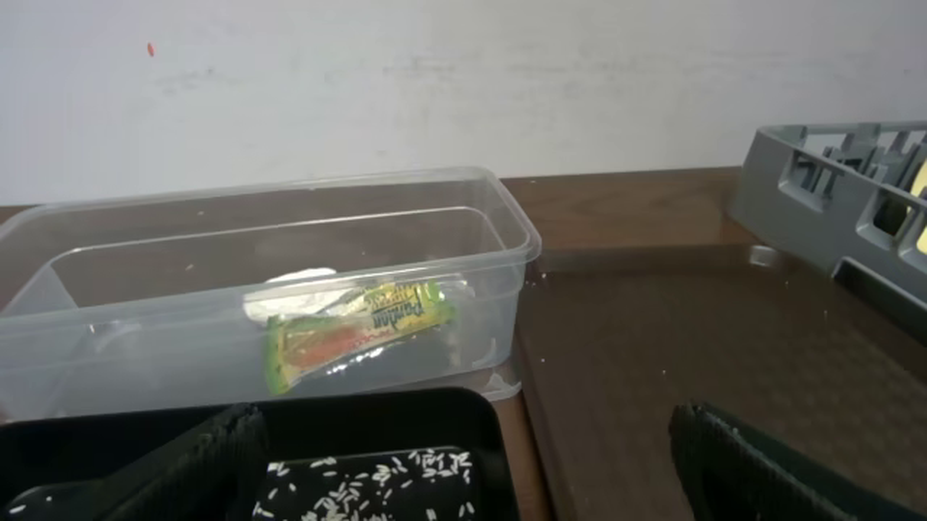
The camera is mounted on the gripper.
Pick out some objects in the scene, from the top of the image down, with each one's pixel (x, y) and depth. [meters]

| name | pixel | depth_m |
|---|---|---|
| gray plastic basket | [833, 197] | 0.419 |
| clear plastic container | [133, 304] | 0.225 |
| brown plastic tray | [610, 342] | 0.355 |
| black tray | [322, 442] | 0.264 |

